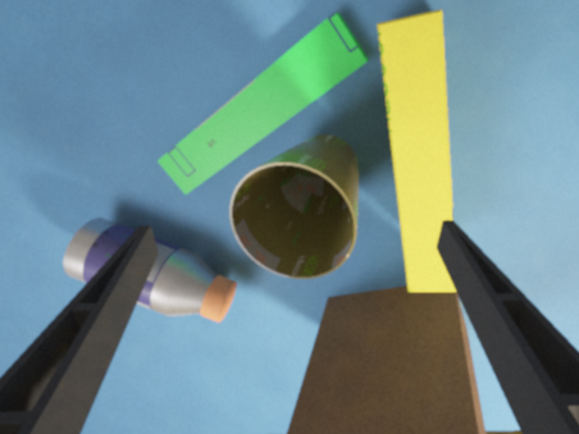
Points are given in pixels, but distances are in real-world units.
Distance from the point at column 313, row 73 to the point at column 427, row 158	8.2 cm
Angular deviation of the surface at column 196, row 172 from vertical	90°
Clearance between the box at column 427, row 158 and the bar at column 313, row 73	1.1 cm
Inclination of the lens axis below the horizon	57°
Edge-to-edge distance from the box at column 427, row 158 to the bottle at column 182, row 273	12.4 cm
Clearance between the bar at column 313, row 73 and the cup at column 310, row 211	1.5 cm
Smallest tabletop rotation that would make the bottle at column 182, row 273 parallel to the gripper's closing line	15°
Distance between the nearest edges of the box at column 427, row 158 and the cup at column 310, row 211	1.8 cm
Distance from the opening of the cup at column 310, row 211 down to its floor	7.2 cm
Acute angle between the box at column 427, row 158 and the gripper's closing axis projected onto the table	78°
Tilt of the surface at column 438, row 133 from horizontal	0°
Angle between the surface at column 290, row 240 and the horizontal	84°
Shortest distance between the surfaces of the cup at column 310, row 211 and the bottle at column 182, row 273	8.2 cm
